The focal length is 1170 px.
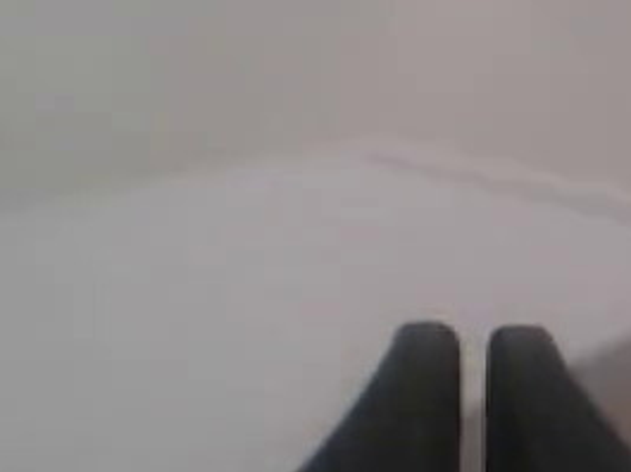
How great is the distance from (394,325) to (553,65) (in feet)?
1.714

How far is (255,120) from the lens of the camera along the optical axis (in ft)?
2.321

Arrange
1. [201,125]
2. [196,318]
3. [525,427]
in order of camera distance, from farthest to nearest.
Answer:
1. [201,125]
2. [196,318]
3. [525,427]

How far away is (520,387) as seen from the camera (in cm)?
10.0

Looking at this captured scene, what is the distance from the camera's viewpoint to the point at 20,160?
25.27 inches

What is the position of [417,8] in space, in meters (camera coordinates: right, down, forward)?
(0.065, -0.146, 0.744)

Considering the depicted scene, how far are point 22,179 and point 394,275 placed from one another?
0.311 metres

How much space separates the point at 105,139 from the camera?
662 millimetres

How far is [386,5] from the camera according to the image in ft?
2.402

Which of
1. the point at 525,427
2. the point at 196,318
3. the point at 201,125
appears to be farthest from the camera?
the point at 201,125

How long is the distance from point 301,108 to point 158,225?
10.95 inches

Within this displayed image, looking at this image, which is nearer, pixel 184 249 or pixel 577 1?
pixel 184 249

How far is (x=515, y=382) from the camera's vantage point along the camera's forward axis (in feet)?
0.333

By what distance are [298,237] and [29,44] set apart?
25.4cm

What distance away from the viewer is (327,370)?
32.3 centimetres

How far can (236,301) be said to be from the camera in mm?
377

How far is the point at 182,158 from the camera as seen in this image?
0.690 m

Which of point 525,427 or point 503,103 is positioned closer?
point 525,427

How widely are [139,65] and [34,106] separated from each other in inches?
2.34

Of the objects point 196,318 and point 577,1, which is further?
point 577,1

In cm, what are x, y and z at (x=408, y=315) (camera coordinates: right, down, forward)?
(2.8, 2.4, 35.7)

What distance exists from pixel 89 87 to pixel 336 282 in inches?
11.98

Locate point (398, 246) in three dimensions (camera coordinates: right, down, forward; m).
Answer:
(0.030, 0.004, 0.421)
